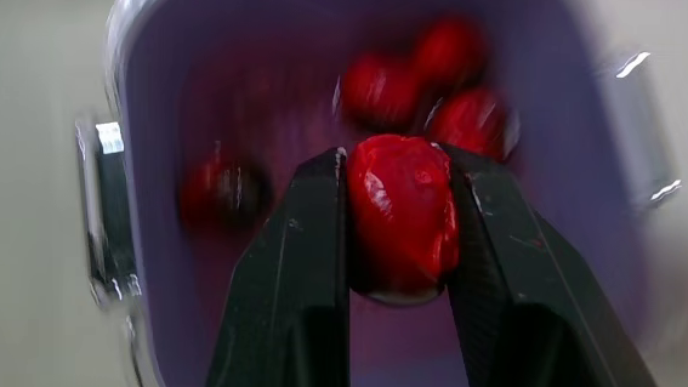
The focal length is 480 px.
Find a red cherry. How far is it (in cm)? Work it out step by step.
Position in the image: (404, 221)
Endpoints: (400, 136), (406, 300)
Span in pixels = sqrt((406 - 400)**2 + (300 - 136)**2) = 164 px
Physical span ~ 2.6 cm
Distance from the camera = focal length * physical span / span in pixels = 480 * 2.6 / 164 = 7.6 cm
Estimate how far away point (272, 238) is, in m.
0.07
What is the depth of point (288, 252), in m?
0.06
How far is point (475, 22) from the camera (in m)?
0.18
